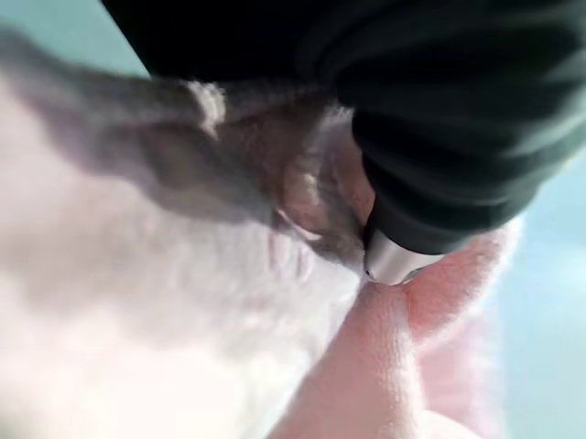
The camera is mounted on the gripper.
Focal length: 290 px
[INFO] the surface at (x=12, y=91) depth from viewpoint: 7.6 centimeters
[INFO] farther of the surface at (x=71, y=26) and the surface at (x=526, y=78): the surface at (x=71, y=26)
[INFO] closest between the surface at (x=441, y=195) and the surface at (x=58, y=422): the surface at (x=441, y=195)
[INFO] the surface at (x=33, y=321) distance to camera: 11.4 centimeters
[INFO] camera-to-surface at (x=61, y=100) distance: 8.4 centimeters
